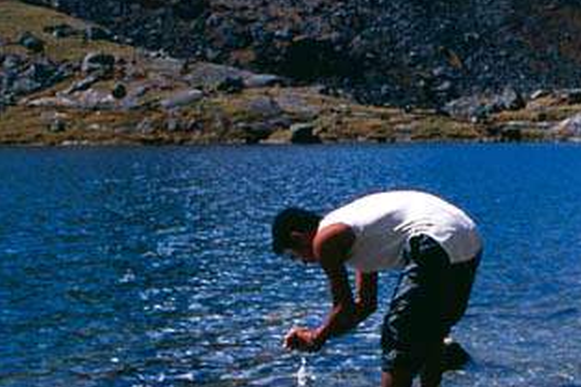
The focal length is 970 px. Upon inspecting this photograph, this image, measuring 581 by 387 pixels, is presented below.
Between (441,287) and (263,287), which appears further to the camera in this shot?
(263,287)

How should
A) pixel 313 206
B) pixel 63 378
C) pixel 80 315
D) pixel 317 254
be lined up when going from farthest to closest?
pixel 313 206 > pixel 80 315 > pixel 63 378 > pixel 317 254

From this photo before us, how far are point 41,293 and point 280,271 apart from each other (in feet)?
27.7

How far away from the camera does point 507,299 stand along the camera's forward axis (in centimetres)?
2778

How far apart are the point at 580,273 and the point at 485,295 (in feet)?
19.9

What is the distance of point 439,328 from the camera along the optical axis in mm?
14727

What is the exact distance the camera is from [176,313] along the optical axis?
2631 centimetres

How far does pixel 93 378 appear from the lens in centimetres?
1919

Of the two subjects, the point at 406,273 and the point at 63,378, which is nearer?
the point at 406,273

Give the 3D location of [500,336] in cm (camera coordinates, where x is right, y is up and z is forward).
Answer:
(499, -339, 2255)

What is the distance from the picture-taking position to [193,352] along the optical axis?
838 inches

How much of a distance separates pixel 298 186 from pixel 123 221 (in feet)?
92.7

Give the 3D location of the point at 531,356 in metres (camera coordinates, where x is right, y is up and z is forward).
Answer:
(5.17, -3.49, 20.26)

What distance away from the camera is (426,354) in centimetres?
1507

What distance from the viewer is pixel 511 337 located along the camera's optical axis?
22.3 meters

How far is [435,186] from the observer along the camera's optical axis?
260 feet

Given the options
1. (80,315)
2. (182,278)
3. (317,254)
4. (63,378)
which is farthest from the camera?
(182,278)

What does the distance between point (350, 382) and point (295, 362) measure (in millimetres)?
2151

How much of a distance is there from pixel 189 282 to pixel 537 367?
49.5 ft

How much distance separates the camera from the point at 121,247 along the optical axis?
135 feet

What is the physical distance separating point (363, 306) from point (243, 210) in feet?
143

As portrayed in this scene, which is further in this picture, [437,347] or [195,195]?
[195,195]

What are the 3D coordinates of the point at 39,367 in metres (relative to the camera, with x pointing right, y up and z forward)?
(-5.13, -3.59, 20.21)
